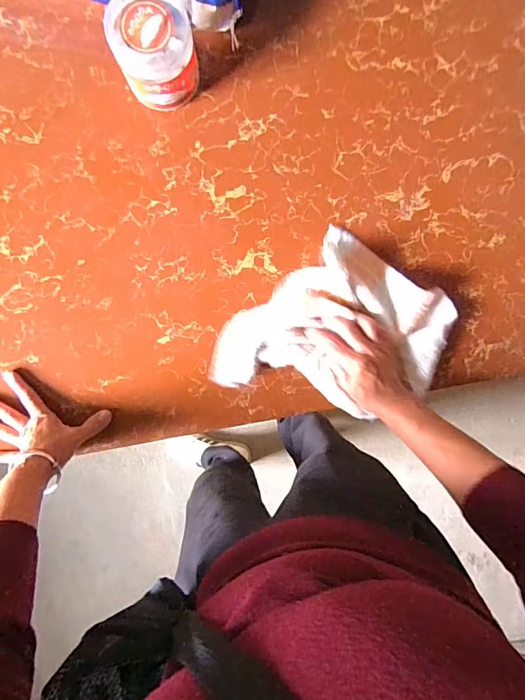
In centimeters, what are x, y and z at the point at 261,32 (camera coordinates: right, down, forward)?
(-0.2, -39.1, 49.0)

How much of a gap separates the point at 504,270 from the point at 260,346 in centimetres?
33.2

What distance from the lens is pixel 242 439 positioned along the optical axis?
1.147 m

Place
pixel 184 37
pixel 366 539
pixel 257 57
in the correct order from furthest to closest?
pixel 257 57 → pixel 184 37 → pixel 366 539

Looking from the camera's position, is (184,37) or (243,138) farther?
(243,138)

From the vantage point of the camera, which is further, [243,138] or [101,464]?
[101,464]

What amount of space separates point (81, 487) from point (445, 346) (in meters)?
1.060

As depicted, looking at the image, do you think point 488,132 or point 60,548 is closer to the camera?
point 488,132

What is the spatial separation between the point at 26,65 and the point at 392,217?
0.489 meters

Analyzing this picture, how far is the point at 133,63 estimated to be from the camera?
1.395 ft

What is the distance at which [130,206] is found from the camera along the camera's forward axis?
0.504 meters

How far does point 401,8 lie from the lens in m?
0.493

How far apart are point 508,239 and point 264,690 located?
54.5cm

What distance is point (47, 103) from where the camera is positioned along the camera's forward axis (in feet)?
1.611

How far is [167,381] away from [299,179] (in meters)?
0.307

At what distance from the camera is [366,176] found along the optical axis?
0.510 meters

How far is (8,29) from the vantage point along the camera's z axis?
0.486 metres

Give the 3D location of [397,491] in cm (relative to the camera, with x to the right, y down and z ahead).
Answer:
(16.3, 17.0, 49.5)

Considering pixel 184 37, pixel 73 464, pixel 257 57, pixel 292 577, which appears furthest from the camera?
pixel 73 464

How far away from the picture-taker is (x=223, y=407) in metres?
0.529

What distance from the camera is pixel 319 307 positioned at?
50.0 cm

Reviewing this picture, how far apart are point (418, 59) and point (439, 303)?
0.307 meters

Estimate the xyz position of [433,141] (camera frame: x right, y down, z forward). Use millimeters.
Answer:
(217, -265, 509)
